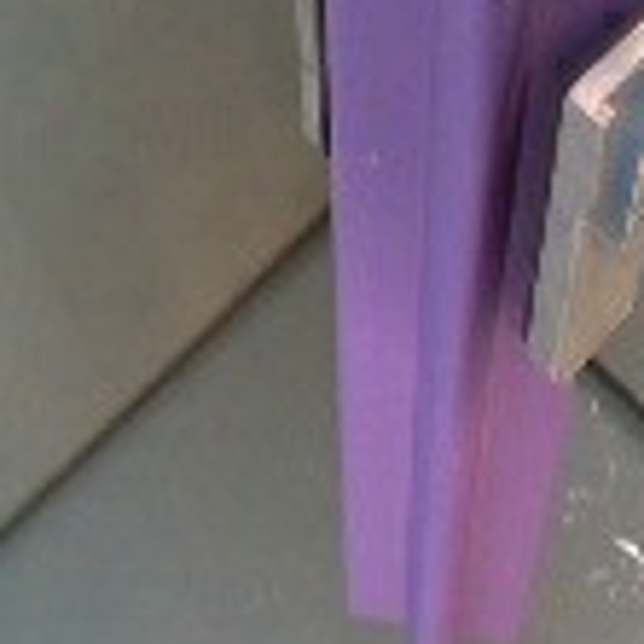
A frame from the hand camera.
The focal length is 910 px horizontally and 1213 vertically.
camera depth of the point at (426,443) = 7.2in
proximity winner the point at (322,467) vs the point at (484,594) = The point at (484,594)
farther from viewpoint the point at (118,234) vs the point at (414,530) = The point at (118,234)
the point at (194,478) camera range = 14.2in
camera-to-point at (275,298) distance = 15.8in
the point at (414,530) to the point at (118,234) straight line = 8.1in
